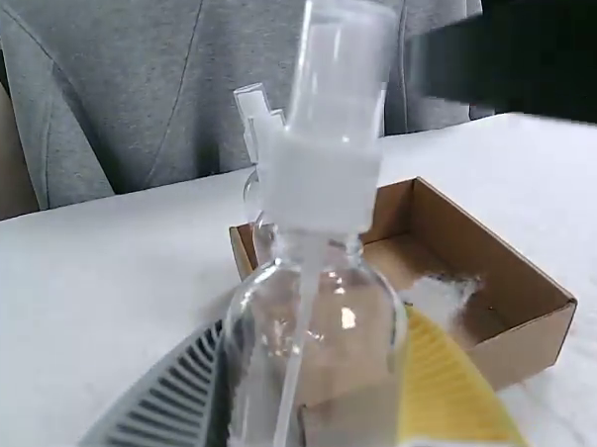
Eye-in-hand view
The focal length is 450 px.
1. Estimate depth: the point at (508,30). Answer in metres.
0.073m
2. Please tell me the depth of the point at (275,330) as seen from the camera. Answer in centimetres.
9.7cm
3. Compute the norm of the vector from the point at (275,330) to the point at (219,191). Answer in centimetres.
38.8cm
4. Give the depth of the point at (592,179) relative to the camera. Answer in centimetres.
42.8cm
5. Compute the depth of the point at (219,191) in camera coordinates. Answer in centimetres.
47.2cm
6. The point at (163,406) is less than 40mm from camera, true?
no
